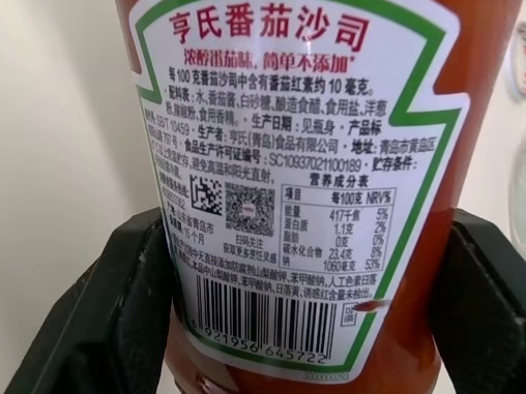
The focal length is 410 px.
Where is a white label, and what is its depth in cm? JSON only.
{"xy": [302, 134], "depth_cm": 5.5}
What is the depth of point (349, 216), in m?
0.058
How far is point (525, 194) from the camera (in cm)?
46.2
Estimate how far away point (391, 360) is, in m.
0.071
